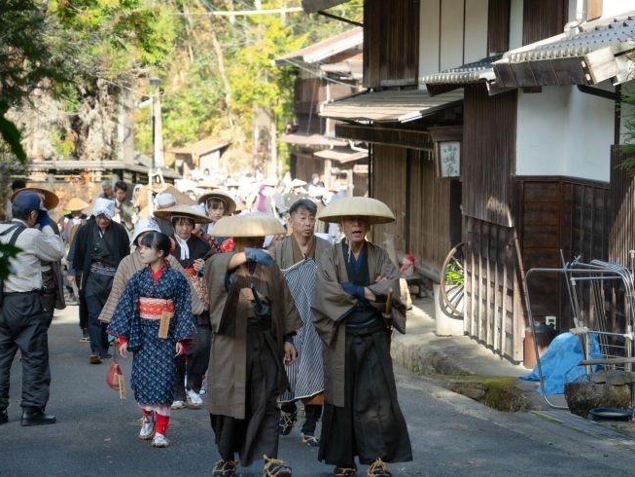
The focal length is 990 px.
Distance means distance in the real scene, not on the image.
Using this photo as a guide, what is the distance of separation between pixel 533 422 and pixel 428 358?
446 cm

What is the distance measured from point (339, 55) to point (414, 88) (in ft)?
61.2

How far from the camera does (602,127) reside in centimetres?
1034

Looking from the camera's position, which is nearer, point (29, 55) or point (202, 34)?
point (29, 55)

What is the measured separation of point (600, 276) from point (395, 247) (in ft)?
32.3

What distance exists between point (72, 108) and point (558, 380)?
20858 mm

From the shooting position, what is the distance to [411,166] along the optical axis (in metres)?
18.5

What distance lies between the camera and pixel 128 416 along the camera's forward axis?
8.90 meters

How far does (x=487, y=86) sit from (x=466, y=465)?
5396mm

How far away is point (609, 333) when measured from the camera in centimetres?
882

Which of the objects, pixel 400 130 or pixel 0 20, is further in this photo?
pixel 400 130

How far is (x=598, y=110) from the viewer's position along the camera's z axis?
34.3 ft

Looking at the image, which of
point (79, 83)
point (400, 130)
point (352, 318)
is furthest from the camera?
point (79, 83)

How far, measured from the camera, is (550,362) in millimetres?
10423

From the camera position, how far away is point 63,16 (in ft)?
47.6

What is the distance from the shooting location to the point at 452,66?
16483 millimetres

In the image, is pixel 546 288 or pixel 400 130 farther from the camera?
pixel 400 130

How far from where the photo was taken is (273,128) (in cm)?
4670

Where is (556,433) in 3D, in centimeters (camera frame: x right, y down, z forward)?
(197, 161, 816)

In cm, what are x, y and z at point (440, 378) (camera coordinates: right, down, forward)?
(147, 166, 1176)

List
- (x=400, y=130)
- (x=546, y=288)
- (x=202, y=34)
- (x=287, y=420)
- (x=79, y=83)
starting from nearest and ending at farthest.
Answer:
(x=287, y=420), (x=546, y=288), (x=400, y=130), (x=79, y=83), (x=202, y=34)

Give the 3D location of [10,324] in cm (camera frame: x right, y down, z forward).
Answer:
(-256, 72, 819)

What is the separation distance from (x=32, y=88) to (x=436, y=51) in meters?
7.14
